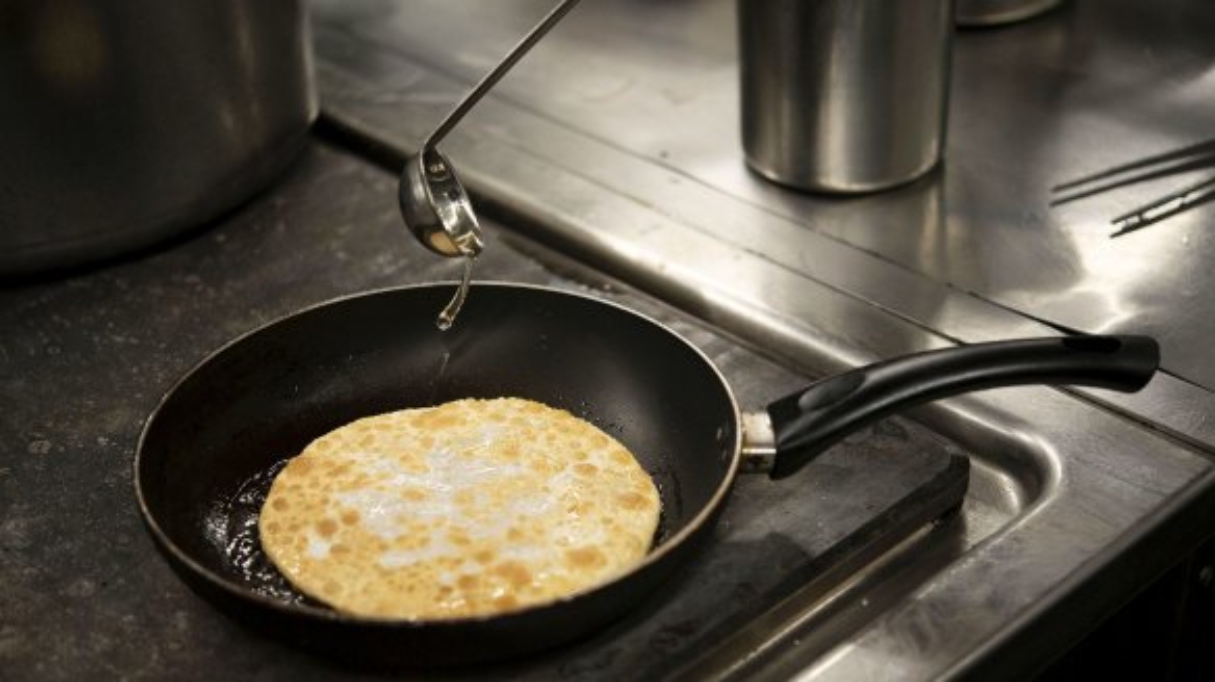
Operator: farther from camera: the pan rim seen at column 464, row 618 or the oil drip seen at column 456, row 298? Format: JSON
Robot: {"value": "oil drip"}
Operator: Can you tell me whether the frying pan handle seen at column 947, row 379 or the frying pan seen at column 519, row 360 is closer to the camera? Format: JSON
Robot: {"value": "frying pan handle"}
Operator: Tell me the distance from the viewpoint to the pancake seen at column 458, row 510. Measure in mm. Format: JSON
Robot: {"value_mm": 969}
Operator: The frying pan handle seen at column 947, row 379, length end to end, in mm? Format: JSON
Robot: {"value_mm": 153}
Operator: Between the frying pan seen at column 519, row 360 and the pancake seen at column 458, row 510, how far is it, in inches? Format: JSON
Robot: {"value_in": 5.0}
